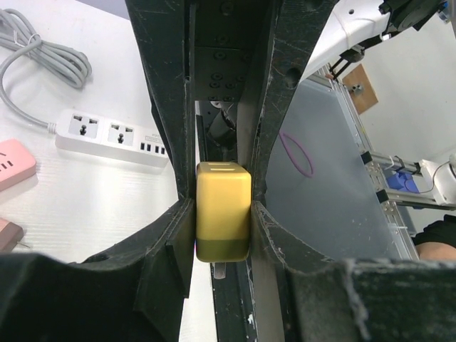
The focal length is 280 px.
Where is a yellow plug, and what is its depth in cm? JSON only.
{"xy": [224, 183], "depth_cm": 12.8}
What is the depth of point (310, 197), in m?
0.596
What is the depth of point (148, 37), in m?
0.107
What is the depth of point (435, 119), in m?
1.963
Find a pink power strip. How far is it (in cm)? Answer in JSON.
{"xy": [18, 164], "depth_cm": 32.1}
